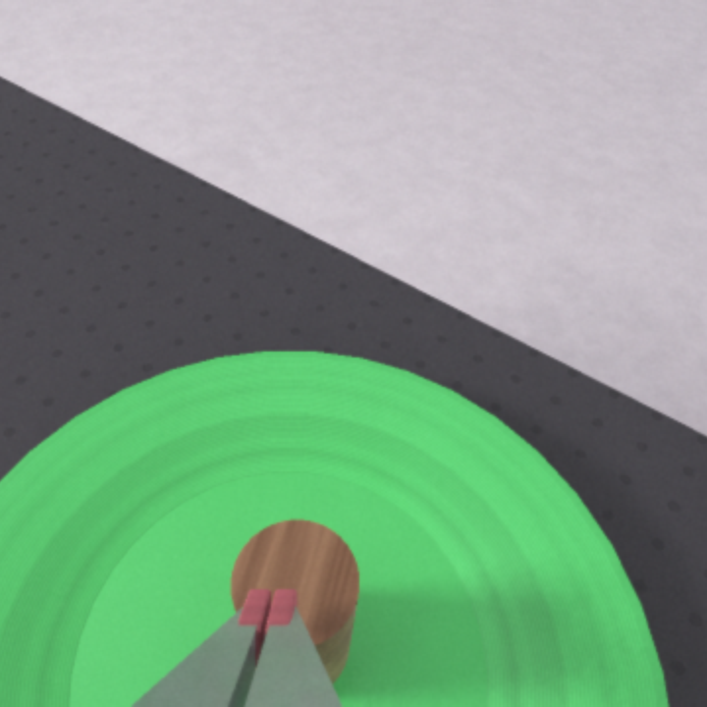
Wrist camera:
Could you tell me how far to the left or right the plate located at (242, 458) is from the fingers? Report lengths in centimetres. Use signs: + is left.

2.1

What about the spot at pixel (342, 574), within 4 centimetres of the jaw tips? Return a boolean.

true

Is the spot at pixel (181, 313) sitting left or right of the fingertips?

left

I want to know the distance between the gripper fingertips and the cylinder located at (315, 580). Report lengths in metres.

0.016

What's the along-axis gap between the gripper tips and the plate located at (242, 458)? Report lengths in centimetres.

9.5

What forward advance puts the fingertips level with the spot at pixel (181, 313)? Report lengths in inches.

5.9

